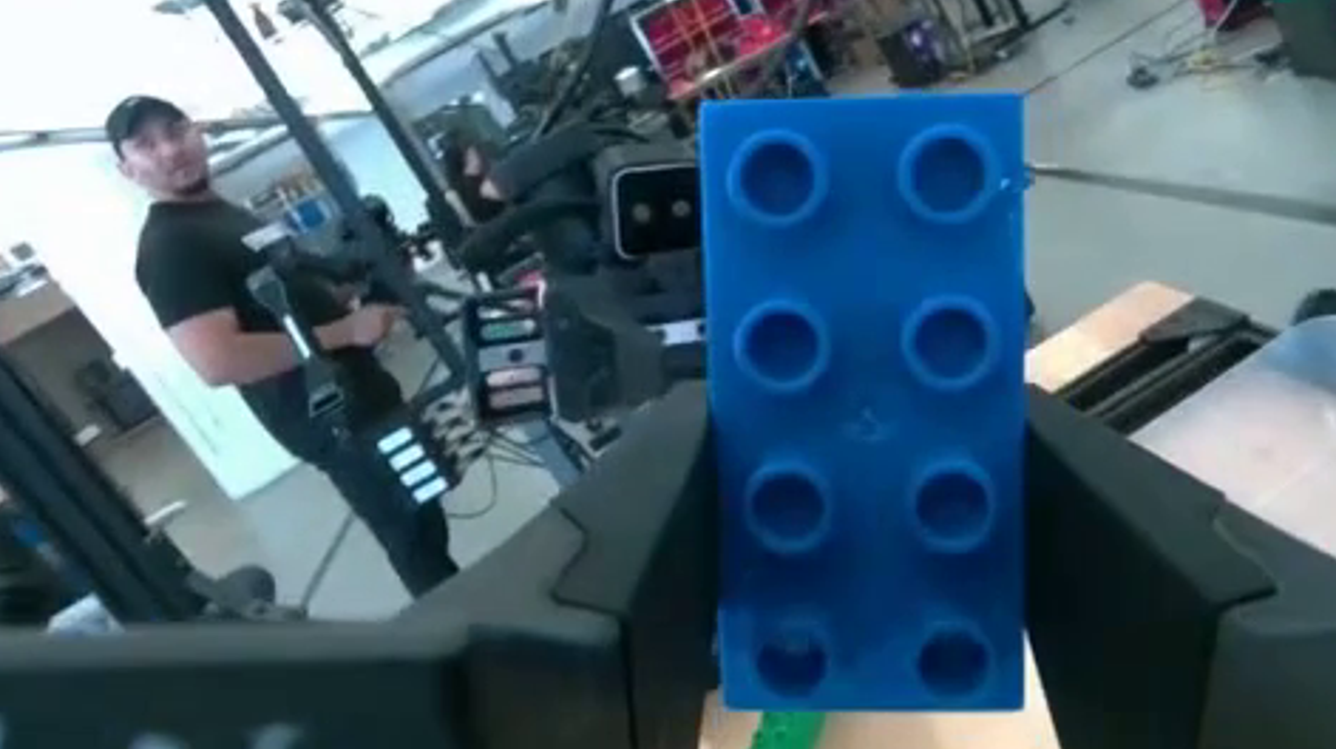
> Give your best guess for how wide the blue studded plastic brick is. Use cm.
around 3 cm
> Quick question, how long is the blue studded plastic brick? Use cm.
around 6 cm
